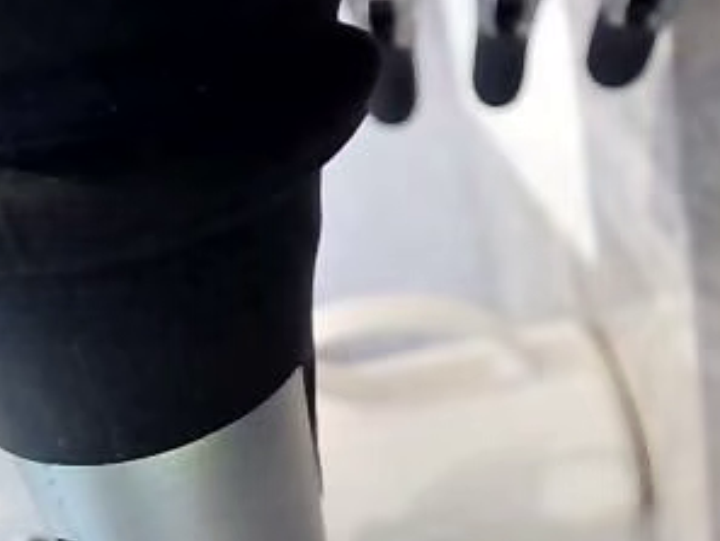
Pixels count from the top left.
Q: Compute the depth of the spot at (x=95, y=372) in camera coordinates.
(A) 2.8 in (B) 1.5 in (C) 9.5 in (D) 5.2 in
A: A
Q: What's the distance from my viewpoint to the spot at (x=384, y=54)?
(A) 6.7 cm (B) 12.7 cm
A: B
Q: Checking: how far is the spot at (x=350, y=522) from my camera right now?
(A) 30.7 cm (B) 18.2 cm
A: A
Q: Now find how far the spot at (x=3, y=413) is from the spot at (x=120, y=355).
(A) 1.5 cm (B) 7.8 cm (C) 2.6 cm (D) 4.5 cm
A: A
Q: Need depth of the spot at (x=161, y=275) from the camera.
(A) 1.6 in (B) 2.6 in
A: B
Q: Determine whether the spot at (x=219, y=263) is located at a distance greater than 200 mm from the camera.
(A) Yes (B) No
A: B
